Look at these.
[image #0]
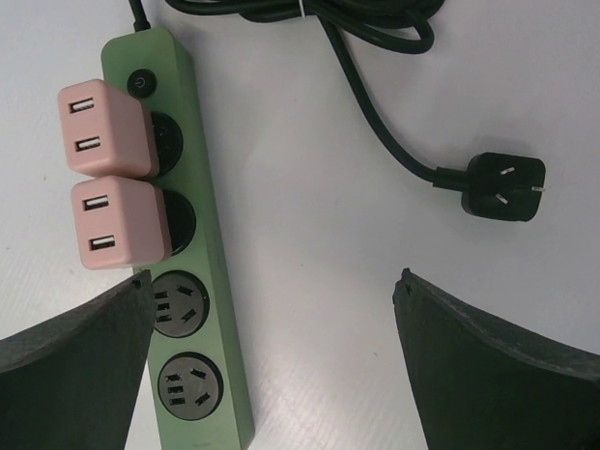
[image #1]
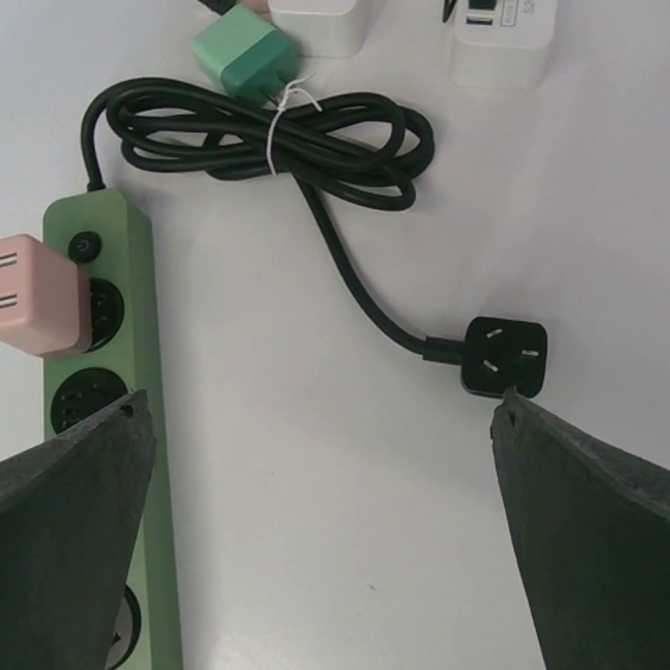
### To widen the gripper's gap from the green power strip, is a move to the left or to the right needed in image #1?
right

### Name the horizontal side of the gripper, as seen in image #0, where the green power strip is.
left

